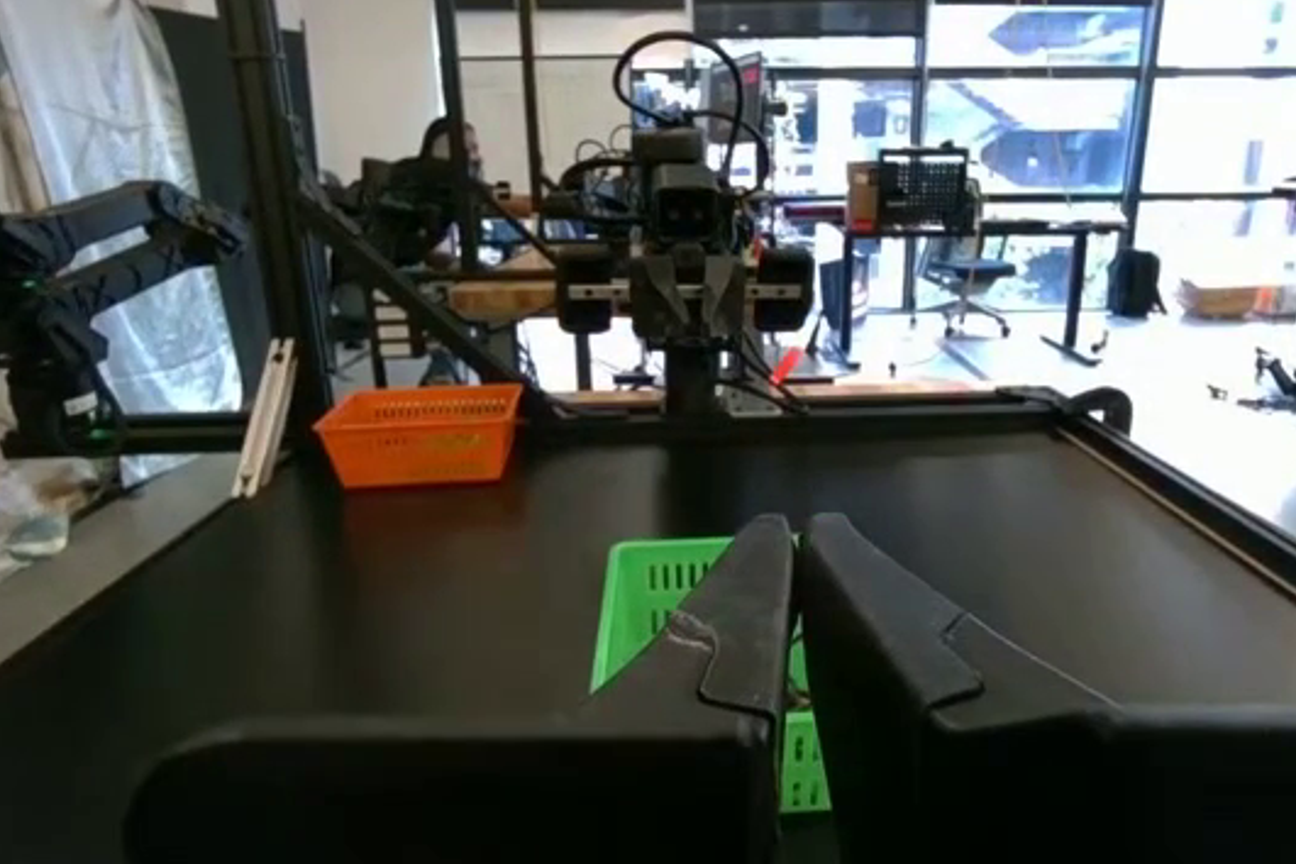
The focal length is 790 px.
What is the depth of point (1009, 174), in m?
3.641
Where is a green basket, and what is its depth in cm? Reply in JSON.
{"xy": [655, 572], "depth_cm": 42.0}
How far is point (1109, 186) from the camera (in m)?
3.660
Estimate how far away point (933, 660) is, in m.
0.066
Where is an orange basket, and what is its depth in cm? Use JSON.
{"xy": [406, 435], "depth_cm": 63.5}
